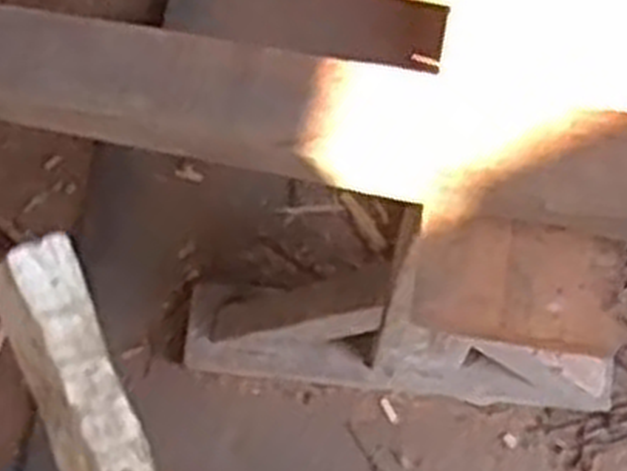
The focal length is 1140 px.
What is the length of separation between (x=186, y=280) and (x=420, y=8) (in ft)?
2.49

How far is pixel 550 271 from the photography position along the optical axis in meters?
0.61

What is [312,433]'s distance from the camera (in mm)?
1353

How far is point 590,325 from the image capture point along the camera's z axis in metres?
0.60

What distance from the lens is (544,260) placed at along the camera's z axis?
611 millimetres

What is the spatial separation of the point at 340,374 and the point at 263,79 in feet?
2.49

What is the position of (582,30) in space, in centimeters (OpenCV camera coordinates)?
(15.3, -11.7, 64.7)

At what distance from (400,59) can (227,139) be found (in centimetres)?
14.8

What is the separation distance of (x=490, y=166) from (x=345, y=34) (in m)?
0.16

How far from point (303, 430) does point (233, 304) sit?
0.577 feet

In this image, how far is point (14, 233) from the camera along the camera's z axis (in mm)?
1410

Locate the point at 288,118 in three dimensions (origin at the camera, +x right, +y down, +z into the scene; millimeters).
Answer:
(-14, -63, 603)

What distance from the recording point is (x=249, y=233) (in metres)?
1.37

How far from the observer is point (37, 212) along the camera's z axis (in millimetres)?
1412

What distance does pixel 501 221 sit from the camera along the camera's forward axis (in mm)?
612

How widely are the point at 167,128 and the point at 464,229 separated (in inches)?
6.61

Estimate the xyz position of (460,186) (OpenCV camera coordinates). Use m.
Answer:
(0.076, -0.026, 0.592)

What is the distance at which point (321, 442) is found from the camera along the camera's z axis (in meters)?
1.31
